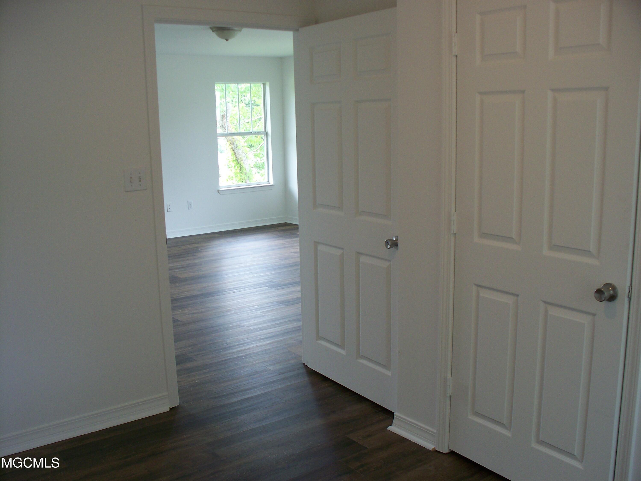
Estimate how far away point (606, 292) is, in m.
2.276
